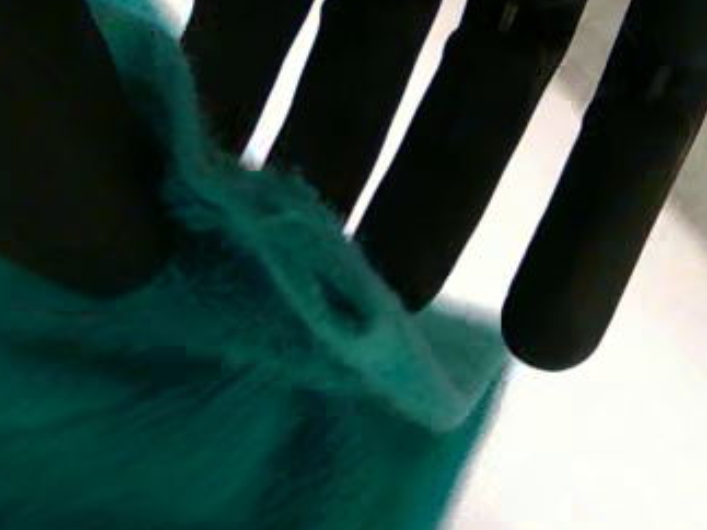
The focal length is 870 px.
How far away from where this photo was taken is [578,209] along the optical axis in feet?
0.401

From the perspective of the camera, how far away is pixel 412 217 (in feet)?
0.431

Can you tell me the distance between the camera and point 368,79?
0.450 ft

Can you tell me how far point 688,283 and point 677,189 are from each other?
0.381 ft

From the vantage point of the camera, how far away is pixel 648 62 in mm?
120

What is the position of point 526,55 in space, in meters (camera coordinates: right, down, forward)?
(0.025, -0.030, 0.132)

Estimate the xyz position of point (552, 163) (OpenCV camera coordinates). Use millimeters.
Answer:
(98, -50, 446)

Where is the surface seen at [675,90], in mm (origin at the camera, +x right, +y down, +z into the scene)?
(42, -23, 120)

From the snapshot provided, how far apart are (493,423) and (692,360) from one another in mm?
179

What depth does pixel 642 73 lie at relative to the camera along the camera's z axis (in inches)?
4.74

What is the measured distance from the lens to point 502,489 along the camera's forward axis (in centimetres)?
22.1

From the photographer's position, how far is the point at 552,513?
9.01 inches

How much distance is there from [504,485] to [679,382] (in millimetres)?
157

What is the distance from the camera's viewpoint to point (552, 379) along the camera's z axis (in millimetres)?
279

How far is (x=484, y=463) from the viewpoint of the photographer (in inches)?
8.79
